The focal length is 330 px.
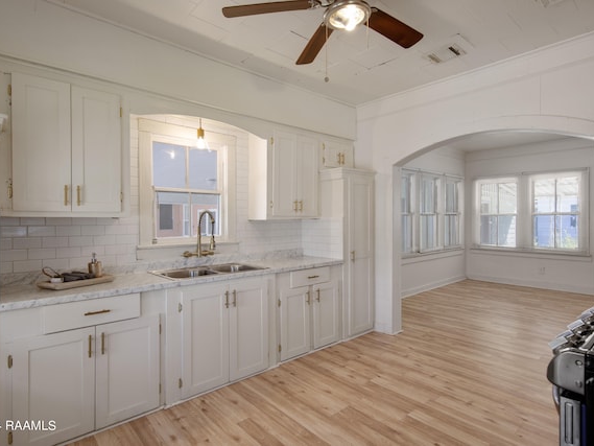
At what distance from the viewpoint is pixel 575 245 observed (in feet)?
21.2

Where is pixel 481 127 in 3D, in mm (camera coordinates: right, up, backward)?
(1931, 993, -3493)

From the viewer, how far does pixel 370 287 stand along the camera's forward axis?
4.35 m

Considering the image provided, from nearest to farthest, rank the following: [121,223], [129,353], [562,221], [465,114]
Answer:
[129,353] → [121,223] → [465,114] → [562,221]

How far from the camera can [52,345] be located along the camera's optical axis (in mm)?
2118

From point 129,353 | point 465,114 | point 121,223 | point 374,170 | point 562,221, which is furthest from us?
point 562,221

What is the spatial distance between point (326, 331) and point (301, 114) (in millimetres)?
2562

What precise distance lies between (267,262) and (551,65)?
11.0ft

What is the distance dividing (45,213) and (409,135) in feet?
12.2

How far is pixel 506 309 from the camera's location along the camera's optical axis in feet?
17.5

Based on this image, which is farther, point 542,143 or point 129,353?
point 542,143

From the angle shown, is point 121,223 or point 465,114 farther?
point 465,114

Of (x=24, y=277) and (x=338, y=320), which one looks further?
(x=338, y=320)

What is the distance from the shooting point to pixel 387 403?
106 inches

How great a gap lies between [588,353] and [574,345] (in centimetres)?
13

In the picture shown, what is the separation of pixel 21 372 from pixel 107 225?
1.25 m

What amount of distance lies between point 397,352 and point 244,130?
2927 millimetres

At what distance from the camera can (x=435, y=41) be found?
9.67 feet

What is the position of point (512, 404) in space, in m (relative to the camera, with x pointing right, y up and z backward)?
(1.70, -1.44, -2.64)

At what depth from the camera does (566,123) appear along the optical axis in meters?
2.97

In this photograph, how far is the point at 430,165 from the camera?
6843 mm

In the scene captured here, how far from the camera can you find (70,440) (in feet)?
7.21

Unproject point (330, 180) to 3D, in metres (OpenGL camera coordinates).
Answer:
(0.41, 0.53, -4.13)
